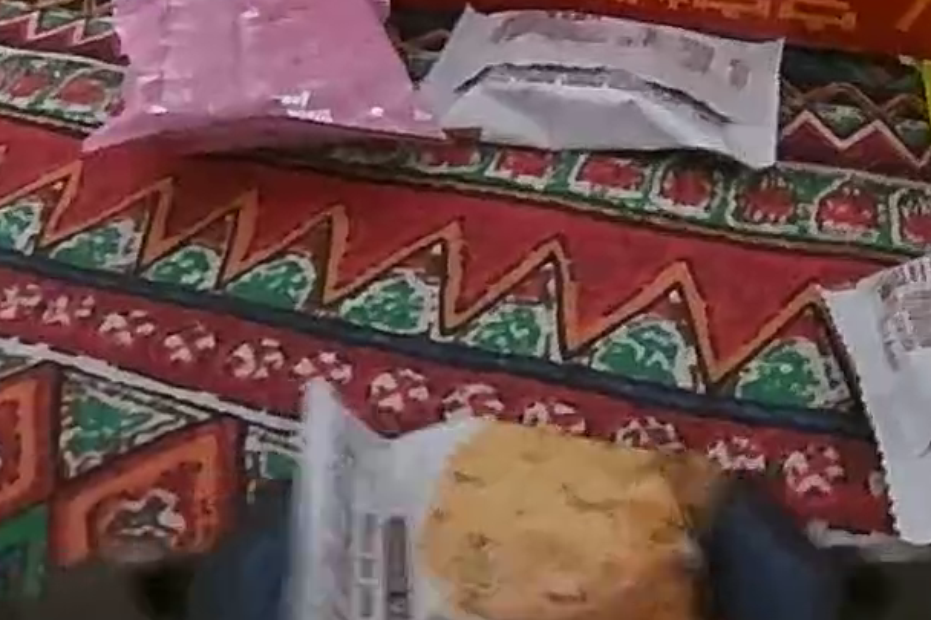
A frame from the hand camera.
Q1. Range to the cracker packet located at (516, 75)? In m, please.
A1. That's 0.260 meters.

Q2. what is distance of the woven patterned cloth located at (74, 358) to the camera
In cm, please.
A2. Depth: 20.4 centimeters.

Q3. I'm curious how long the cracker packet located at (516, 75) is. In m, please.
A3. Roughly 0.083 meters at its longest.

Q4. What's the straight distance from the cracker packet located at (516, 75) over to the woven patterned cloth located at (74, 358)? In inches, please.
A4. That's roughly 4.6 inches.

